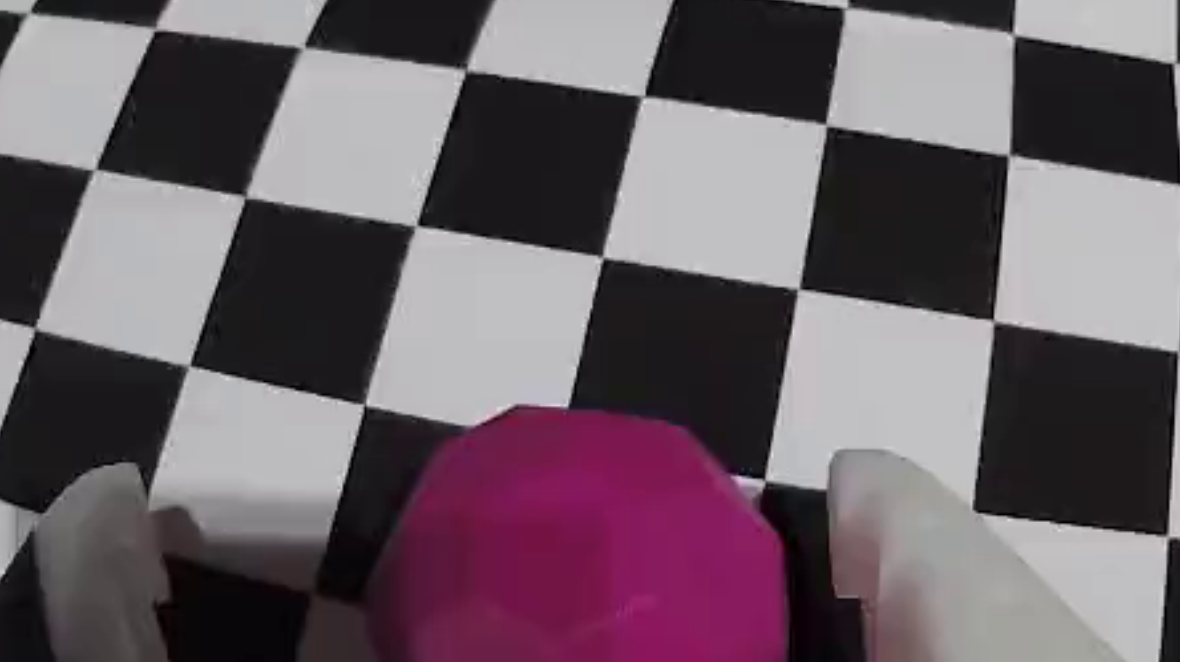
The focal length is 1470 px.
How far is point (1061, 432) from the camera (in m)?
0.139
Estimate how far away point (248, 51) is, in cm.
16.3
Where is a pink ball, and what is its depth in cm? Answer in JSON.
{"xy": [586, 599], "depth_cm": 10.1}
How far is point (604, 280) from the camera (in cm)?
14.7
